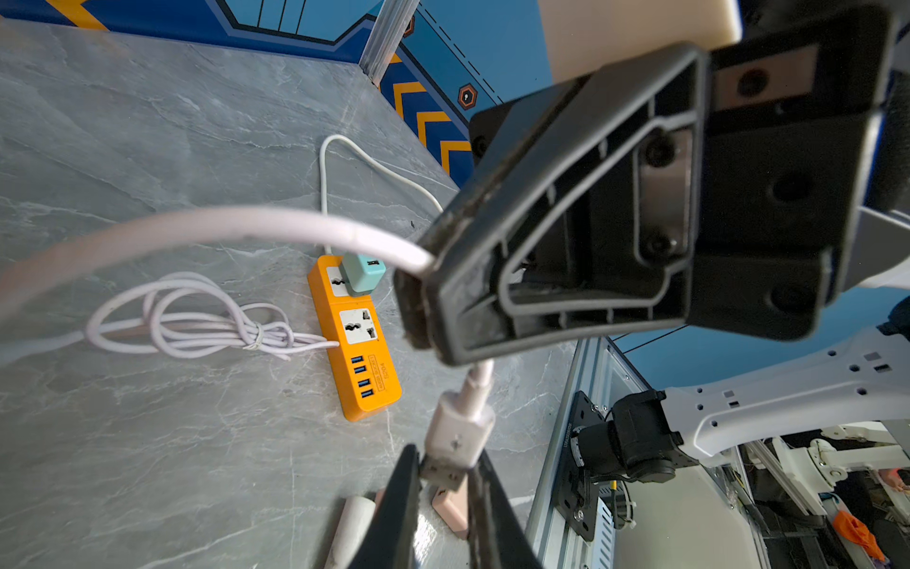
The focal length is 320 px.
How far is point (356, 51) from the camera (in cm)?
68.4
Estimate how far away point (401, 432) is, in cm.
32.6
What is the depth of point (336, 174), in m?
0.46
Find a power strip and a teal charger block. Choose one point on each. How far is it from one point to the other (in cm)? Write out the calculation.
Power strip: pixel (365, 374), depth ≈ 30.2 cm
Teal charger block: pixel (361, 269), depth ≈ 31.0 cm
Offset in the image plane ≈ 9.3 cm
Depth offset = 31.0 - 30.2 = 0.8 cm
Straight-line distance = √(offset in the image plane² + depth offset²) = √(9.3² + 0.8²) = 9.3 cm
